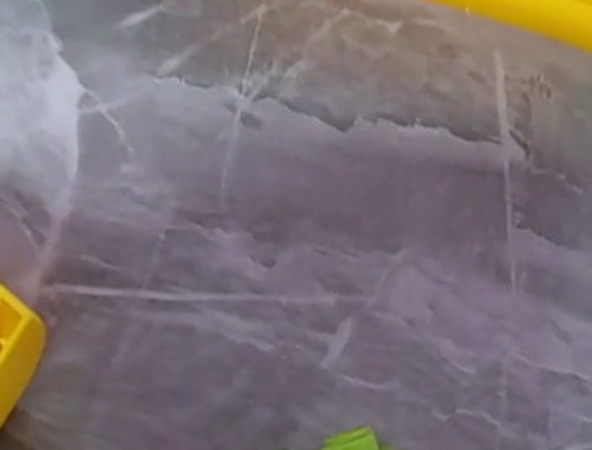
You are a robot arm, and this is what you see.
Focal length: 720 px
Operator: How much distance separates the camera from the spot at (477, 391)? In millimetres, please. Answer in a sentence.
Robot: Relative to the camera, the spot at (477, 391) sits at a depth of 138 millimetres.
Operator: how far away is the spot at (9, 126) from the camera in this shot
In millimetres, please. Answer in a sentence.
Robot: The z-distance from the camera to the spot at (9, 126) is 155 millimetres.
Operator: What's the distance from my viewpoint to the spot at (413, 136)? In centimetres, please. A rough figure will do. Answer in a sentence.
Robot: The camera sees the spot at (413, 136) at a depth of 15 centimetres.
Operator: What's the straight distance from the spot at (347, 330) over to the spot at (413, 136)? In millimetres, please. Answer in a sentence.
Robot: In the real scene, the spot at (347, 330) and the spot at (413, 136) are separated by 42 millimetres, point to point.
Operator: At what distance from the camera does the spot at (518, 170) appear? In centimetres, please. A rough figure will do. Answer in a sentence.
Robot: The camera is separated from the spot at (518, 170) by 15 centimetres.
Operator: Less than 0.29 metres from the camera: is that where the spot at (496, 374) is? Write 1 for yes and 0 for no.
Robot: 1
